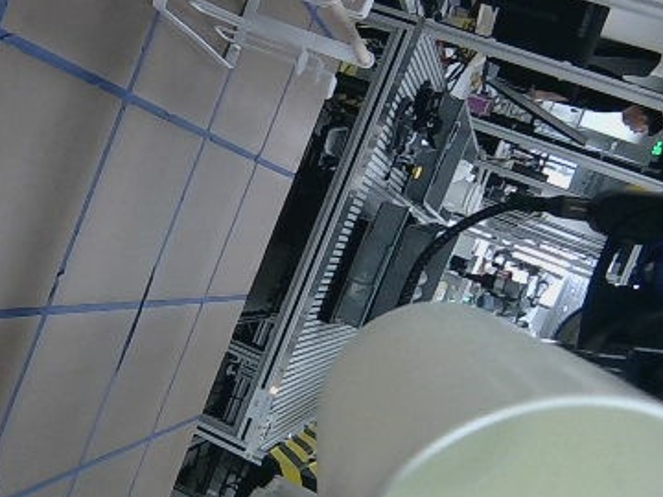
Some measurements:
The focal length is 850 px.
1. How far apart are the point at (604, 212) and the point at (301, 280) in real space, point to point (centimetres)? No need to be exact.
170 cm.
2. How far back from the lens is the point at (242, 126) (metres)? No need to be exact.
1.22 m.
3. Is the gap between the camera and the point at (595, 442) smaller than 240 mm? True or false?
True.
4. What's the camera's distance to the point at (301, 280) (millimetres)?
2110 mm.
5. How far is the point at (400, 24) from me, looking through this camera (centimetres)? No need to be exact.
210 cm.
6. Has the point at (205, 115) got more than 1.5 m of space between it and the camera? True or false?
False.
